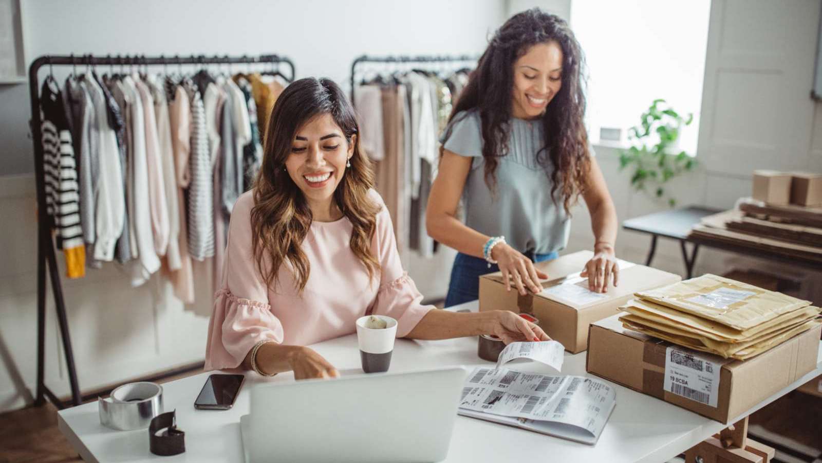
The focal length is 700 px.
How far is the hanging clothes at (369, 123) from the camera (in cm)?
345.5
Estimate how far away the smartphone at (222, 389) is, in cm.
136.7
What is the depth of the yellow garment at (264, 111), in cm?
303.9
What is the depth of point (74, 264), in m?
2.648
